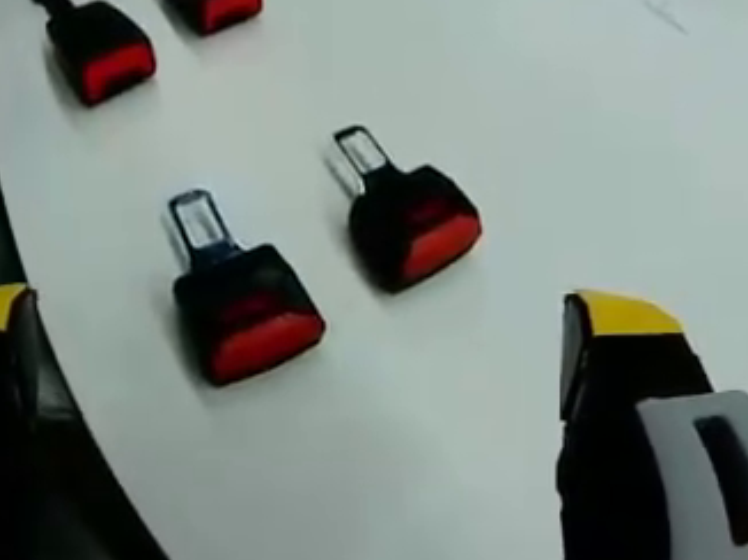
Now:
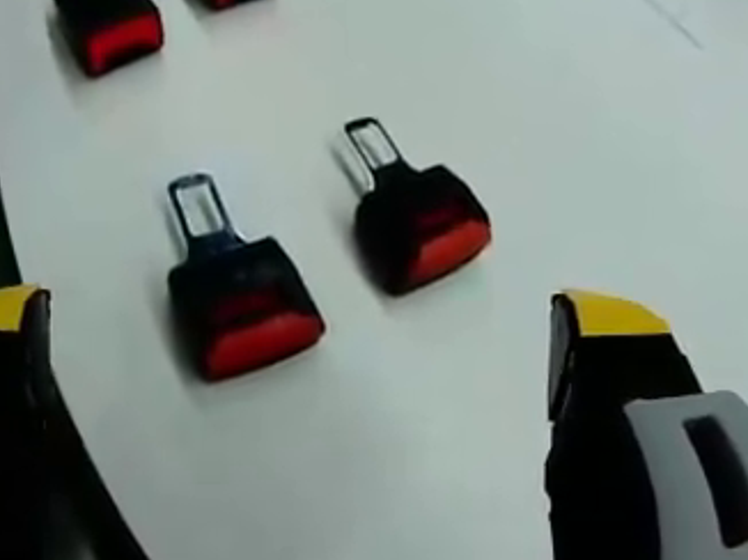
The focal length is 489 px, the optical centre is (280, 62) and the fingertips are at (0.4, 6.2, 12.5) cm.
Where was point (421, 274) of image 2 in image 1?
[415, 270]
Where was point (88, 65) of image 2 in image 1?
[85, 94]
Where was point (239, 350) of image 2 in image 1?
[244, 353]
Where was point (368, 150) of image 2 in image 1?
[357, 156]
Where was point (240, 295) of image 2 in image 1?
[242, 301]
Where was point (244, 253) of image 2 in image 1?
[243, 260]
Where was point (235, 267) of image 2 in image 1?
[236, 274]
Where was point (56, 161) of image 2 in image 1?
[60, 187]
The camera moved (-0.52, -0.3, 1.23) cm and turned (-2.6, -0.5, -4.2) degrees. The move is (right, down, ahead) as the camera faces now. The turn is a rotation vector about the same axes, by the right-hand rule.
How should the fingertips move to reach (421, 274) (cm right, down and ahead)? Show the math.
In image 1: (415, 270)
Lens distortion: large, but it mostly cancels out here
Without the rotation = (415, 270) rotated by (2.6, 0.5, 4.2) degrees = (403, 254)
Shift in y = 254 - 274 = -20 px
Pixels from centre = 254 - 62 = 192 px
Depth = (focal length * move down - pixels from centre * move ahead) / shift = (489 * (-0.3) - 192 * 1.23) / (-20) = (-146.7 - 236.16) / (-20) = -382.86 / (-20) = 19.1 cm
Right of the camera ≈ 6.1 cm
Down from the camera ≈ 9.1 cm
From the fingertips = (right, down, depth) - fingertips = (6.1, 9.1, 19.1) - (0.4, 6.2, 12.5) = (5.7, 2.9, 6.6) cm
Between the fingers? no
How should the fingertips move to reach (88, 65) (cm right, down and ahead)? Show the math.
In image 1: (85, 94)
Lens distortion: small
Without the rotation = (85, 94) rotated by (2.6, 0.5, 4.2) degrees = (89, 58)
Shift in y = 58 - 65 = -7 px, too small to triangulate
Estimated depth ≈ 25.3 cm
Right of the camera ≈ -10.5 cm
Down from the camera ≈ 0.1 cm
From the fingertips = (right, down, depth) - fingertips = (-10.5, 0.1, 25.3) - (0.4, 6.2, 12.5) = (-10.9, -6.1, 12.8) cm
Between the fingers? no
